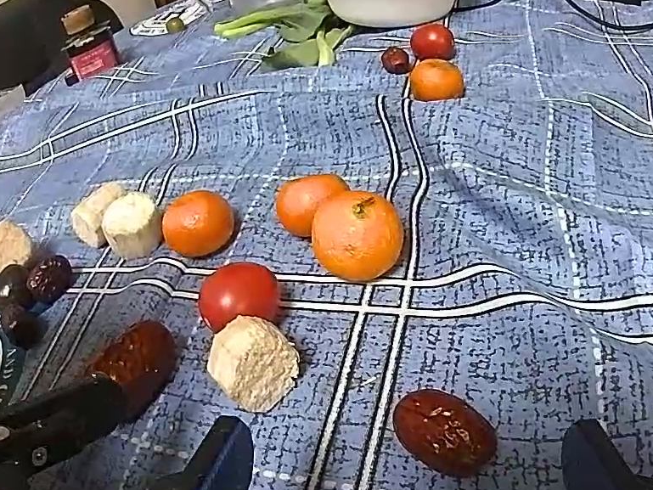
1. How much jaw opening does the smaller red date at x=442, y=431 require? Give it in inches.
0.9 in.
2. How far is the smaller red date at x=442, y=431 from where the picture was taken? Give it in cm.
14.2 cm.
